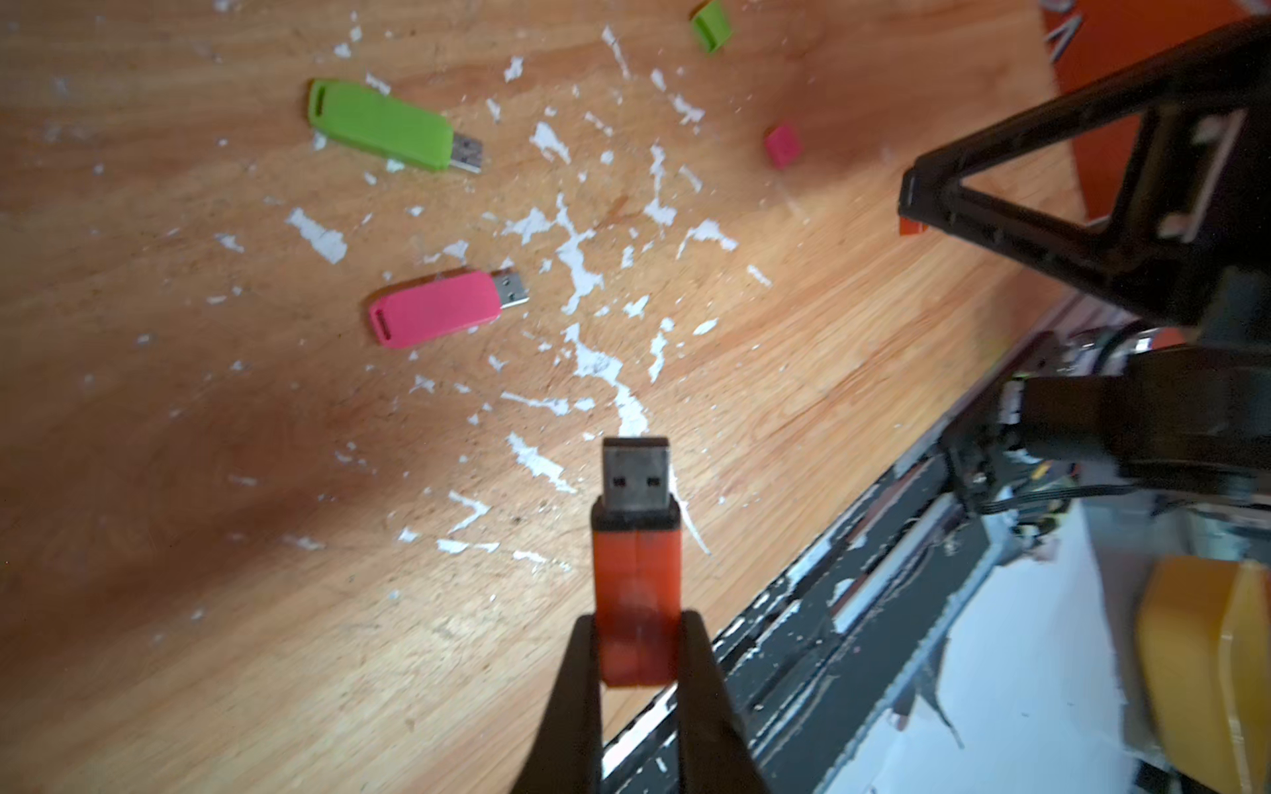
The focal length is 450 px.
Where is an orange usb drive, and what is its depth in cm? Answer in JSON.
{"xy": [637, 508], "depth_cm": 8.4}
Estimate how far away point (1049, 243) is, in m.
0.162
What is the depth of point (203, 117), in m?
0.140
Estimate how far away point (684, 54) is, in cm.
22.7
